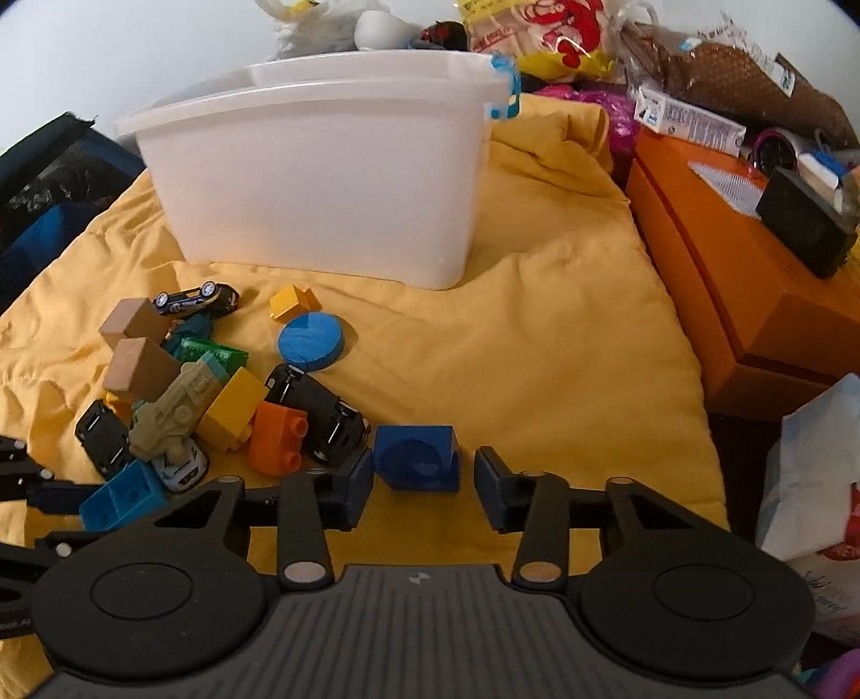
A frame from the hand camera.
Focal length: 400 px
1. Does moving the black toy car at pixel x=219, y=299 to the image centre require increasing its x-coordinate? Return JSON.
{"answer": "yes"}
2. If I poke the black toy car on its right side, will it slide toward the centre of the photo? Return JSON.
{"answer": "no"}
